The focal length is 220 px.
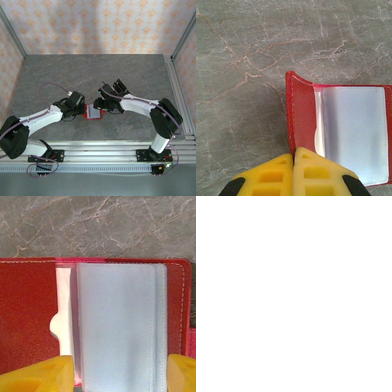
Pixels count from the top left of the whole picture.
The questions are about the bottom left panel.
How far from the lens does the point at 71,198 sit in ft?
0.519

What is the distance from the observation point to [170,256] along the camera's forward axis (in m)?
0.126

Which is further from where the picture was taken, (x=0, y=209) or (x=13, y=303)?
(x=0, y=209)

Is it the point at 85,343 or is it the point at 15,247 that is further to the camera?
the point at 15,247

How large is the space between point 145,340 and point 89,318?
0.041m

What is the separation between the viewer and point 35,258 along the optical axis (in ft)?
0.501

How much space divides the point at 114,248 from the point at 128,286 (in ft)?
0.108

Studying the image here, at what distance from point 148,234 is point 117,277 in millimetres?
34

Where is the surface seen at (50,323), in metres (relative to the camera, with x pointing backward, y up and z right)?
(-0.164, -0.022, -0.035)

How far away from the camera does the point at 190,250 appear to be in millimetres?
119

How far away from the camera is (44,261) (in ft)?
0.507

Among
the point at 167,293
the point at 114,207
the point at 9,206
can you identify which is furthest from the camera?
the point at 9,206

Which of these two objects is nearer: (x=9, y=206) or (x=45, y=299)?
(x=45, y=299)

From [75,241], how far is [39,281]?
0.131ft

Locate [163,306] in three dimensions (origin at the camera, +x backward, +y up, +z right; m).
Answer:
(-0.122, -0.007, 0.038)

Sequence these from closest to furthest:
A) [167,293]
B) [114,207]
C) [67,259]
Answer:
[167,293]
[114,207]
[67,259]

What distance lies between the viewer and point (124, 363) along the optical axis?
140mm

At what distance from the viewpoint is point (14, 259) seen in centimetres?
14.8

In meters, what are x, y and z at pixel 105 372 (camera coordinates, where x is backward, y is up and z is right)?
(-0.149, -0.054, 0.005)

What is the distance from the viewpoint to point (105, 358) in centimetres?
14.7

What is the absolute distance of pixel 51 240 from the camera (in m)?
0.176

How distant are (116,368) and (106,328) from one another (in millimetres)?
28

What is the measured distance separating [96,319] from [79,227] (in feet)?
0.225
